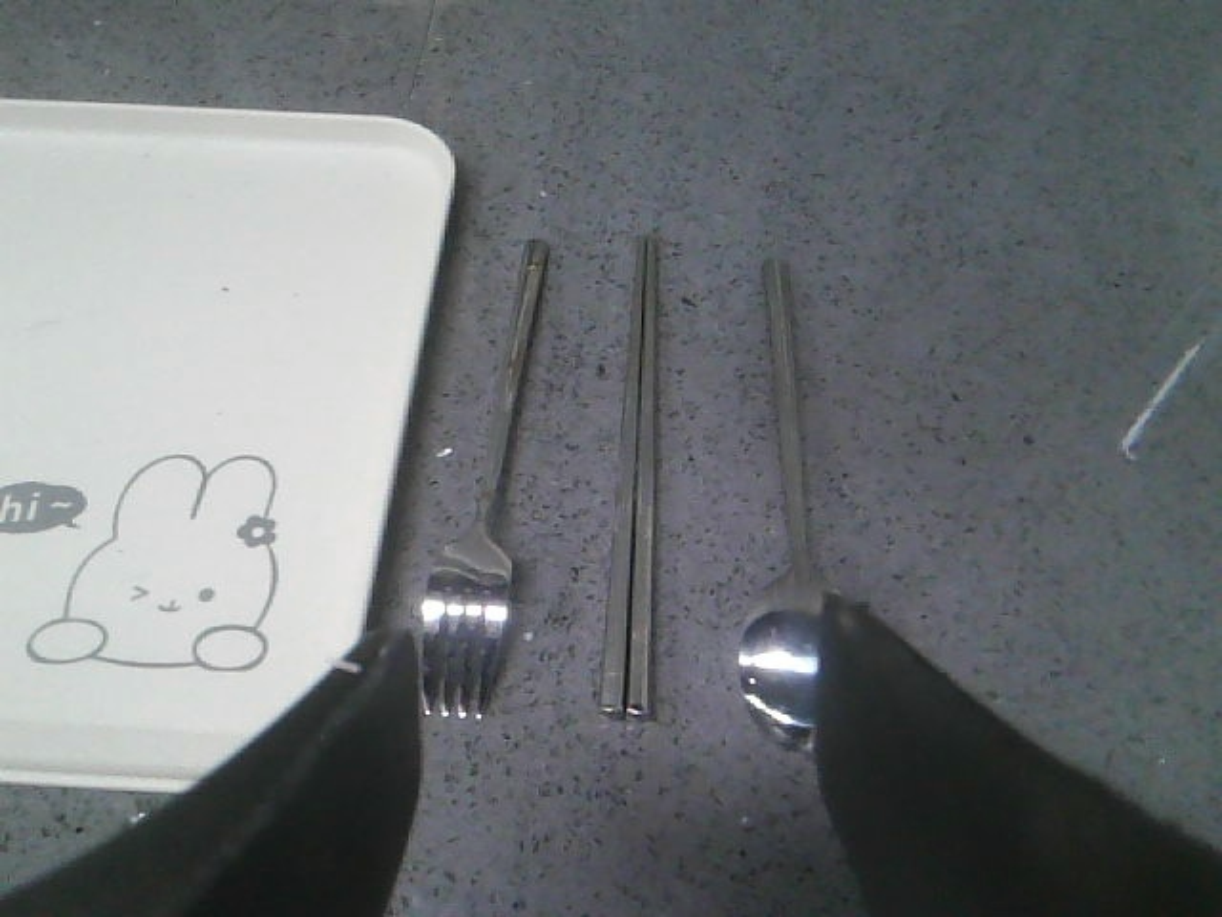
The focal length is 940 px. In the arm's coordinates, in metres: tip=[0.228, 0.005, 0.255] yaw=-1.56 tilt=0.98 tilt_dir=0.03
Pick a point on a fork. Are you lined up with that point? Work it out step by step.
Fork: pixel (468, 602)
Where the gripper would land if it went straight down: (648, 911)
Error right in the image ~ -0.050 m
Error up in the image ~ 0.082 m
Image right, in the arm's axes = (cos(yaw), sin(yaw)) = (cos(-1.56), sin(-1.56)) = (0.011, -1.000)
Image up, in the arm's axes = (-sin(yaw), cos(yaw)) = (1.000, 0.011)
Move = error right * image right + error up * image up = -0.050 * (0.011, -1.000) + 0.082 * (1.000, 0.011) = (0.081, 0.051) m
Goal = tip + move = (0.228, 0.005) + (0.081, 0.051) = (0.309, 0.056) m
Length of the move = sqrt(0.081**2 + 0.051**2) = 0.096 m
Lined up (within 0.02 m)? 0.096 >= 0.02, so no
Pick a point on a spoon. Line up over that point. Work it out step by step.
Spoon: pixel (778, 650)
Where the gripper would land if it went straight down: (648, 911)
Error right in the image ~ 0.040 m
Error up in the image ~ 0.068 m
Image right, in the arm's axes = (cos(yaw), sin(yaw)) = (cos(-1.56), sin(-1.56)) = (0.011, -1.000)
Image up, in the arm's axes = (-sin(yaw), cos(yaw)) = (1.000, 0.011)
Move = error right * image right + error up * image up = 0.040 * (0.011, -1.000) + 0.068 * (1.000, 0.011) = (0.068, -0.039) m
Goal = tip + move = (0.228, 0.005) + (0.068, -0.039) = (0.296, -0.034) m
Length of the move = sqrt(0.068**2 + (-0.039)**2) = 0.078 m
Already lined up (within 0.02 m)? 0.078 >= 0.02, so no
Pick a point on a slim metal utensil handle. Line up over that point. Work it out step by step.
Slim metal utensil handle: pixel (537, 249)
Where the gripper would land if it went straight down: (648, 911)
Error right in the image ~ -0.034 m
Error up in the image ~ 0.229 m
Image right, in the arm's axes = (cos(yaw), sin(yaw)) = (cos(-1.56), sin(-1.56)) = (0.011, -1.000)
Image up, in the arm's axes = (-sin(yaw), cos(yaw)) = (1.000, 0.011)
Move = error right * image right + error up * image up = -0.034 * (0.011, -1.000) + 0.229 * (1.000, 0.011) = (0.229, 0.037) m
Goal = tip + move = (0.228, 0.005) + (0.229, 0.037) = (0.457, 0.042) m
Length of the move = sqrt(0.229**2 + 0.037**2) = 0.232 m
Already lined up (within 0.02 m)? 0.232 >= 0.02, so no
